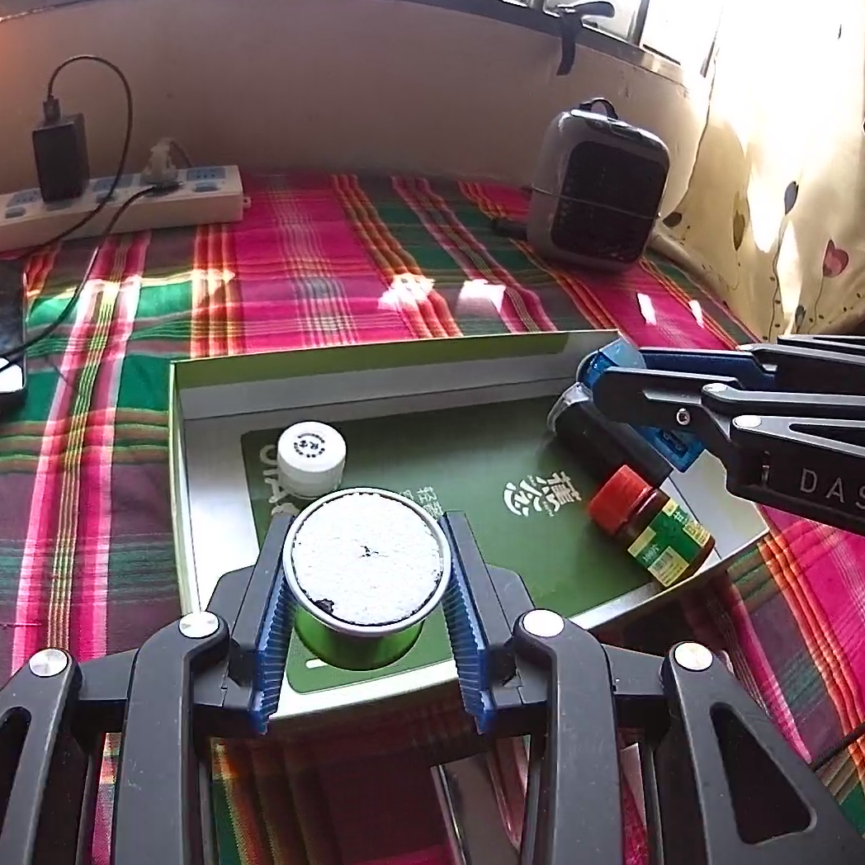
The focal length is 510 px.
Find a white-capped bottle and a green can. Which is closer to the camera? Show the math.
White-capped bottle: at (313, 455), depth: about 19.7 cm
Green can: at (364, 583), depth: about 9.2 cm
Compare the depths: 9.2 < 19.7
Closer: green can
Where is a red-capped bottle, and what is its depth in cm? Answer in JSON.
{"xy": [651, 525], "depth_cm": 18.0}
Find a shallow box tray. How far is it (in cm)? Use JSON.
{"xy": [218, 397], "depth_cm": 22.1}
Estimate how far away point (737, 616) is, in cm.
17.7
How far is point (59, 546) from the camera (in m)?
0.172
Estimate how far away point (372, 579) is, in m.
0.093
